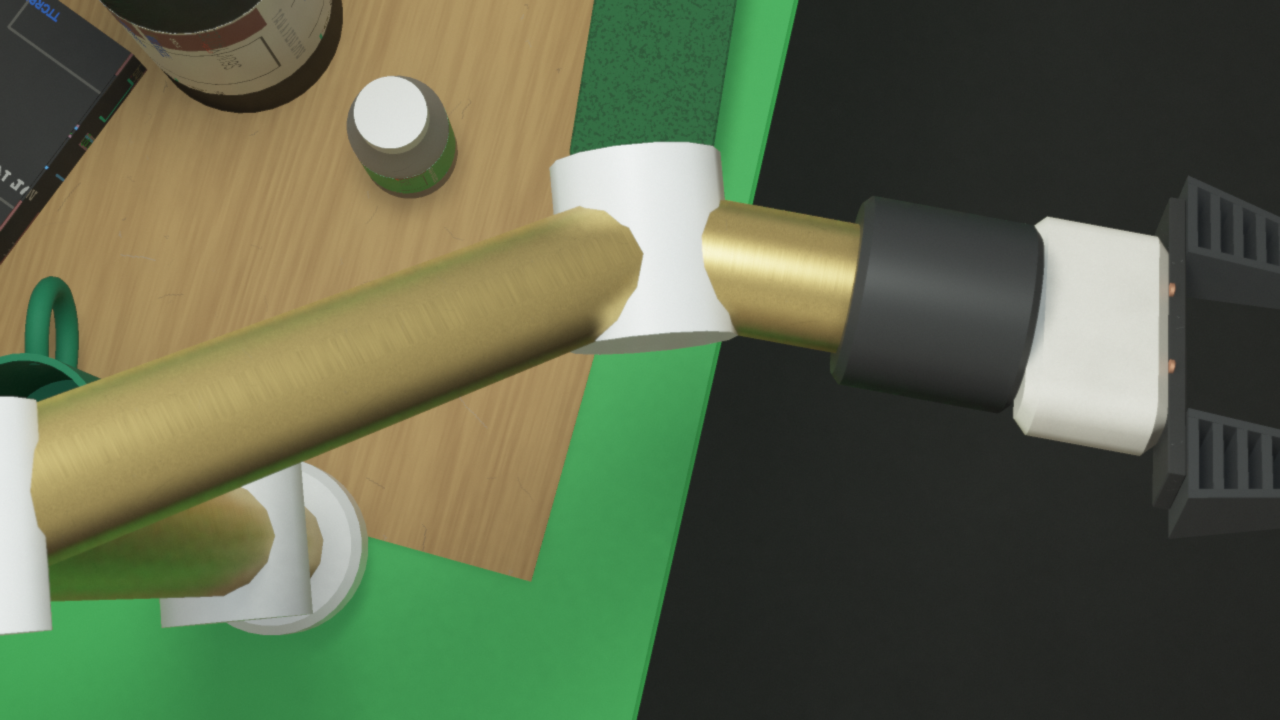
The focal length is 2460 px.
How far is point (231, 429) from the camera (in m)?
0.70
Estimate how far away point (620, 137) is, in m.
1.06
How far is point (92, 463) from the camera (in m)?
0.68
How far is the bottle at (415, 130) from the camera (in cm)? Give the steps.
Physical size ≈ 4.1 cm
Opposite edges: (359, 158), (446, 115)
Size in pixels = √((446 - 359)² + (158 - 115)²) = 97 px
Depth = focal length × physical size / size in pixels = 2460 × 4.1 / 97 = 104.0 cm
